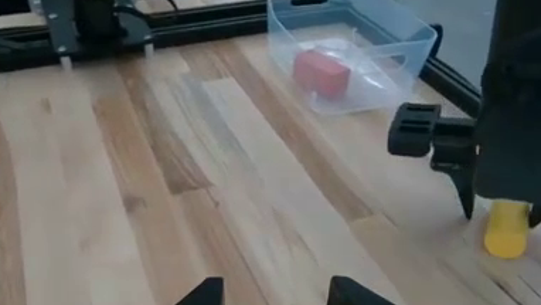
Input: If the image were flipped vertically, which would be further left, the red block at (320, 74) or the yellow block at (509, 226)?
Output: the red block
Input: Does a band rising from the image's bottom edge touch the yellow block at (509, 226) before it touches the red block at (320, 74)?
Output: yes
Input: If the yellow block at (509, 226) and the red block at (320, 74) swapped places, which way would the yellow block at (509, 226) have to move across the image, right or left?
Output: left
